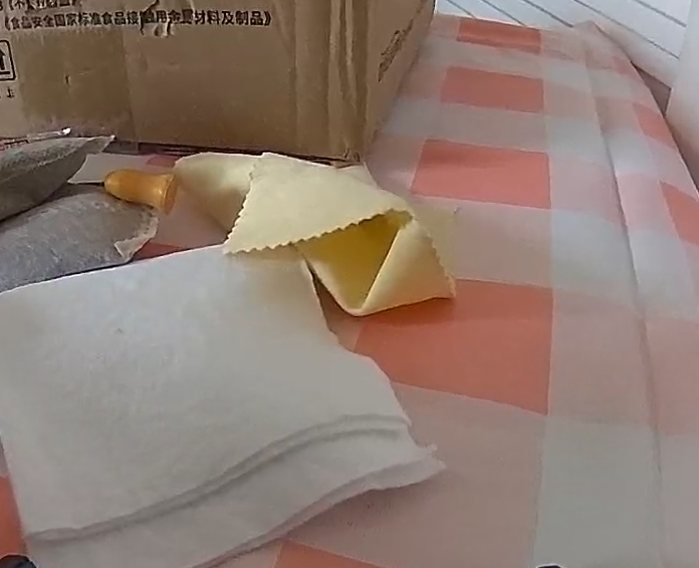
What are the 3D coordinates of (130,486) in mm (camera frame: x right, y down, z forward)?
(-45, 41, 146)

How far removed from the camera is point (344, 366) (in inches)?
7.32

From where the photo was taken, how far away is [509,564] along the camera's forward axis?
0.15 metres

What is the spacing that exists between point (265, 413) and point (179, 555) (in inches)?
1.46

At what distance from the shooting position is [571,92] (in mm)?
408

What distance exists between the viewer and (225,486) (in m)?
0.15

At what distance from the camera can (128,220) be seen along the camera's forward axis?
230 millimetres

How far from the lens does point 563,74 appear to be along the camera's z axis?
43.1 cm

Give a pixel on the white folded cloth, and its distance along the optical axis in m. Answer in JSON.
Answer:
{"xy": [191, 401], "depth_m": 0.165}

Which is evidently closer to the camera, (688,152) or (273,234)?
(273,234)

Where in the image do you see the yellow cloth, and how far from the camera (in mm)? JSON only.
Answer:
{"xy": [362, 241], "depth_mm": 211}

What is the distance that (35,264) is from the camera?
0.21 m

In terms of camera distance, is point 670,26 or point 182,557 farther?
point 670,26

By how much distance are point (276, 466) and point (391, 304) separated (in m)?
0.07

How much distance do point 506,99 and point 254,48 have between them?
161mm

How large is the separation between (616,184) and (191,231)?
0.18 metres

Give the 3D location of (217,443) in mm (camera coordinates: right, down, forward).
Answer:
(-28, 34, 157)

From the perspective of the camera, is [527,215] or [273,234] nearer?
[273,234]

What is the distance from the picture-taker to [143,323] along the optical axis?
187 mm

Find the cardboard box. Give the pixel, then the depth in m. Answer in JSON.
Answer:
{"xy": [211, 40], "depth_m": 0.277}
